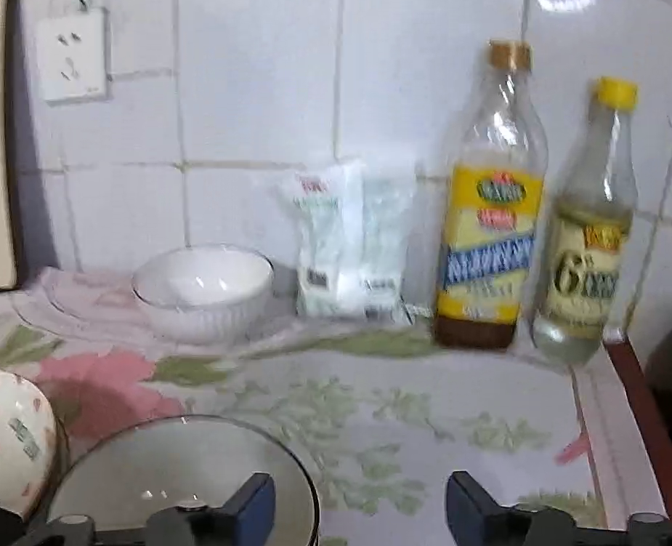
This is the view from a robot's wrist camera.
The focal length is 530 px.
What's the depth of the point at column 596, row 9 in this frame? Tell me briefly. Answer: Roughly 381 mm.
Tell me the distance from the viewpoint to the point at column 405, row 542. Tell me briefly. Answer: 279 mm, roughly.
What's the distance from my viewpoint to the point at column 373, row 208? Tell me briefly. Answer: 468 mm.
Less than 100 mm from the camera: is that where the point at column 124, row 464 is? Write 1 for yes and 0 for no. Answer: 0
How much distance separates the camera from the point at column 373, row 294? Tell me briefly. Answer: Roughly 475 mm from the viewpoint.
